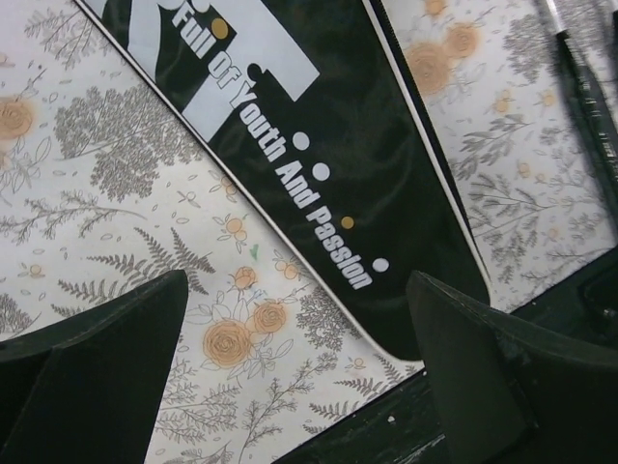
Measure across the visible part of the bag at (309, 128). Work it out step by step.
Real span ≈ 14.7 cm
Endpoints: (239, 189), (400, 51)
Span in the image = √((400 − 239)² + (189 − 51)²) = 212 px
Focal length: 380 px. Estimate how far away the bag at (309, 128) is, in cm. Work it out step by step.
Distance = focal length × real span ÷ span in the image = 380 × 14.7 ÷ 212 = 26.3 cm
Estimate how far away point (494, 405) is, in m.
0.086
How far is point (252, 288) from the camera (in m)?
0.317
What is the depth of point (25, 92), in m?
0.281
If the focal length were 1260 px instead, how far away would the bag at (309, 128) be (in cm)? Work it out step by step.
Distance = focal length × real span ÷ span in the image = 1260 × 14.7 ÷ 212 = 87.4 cm
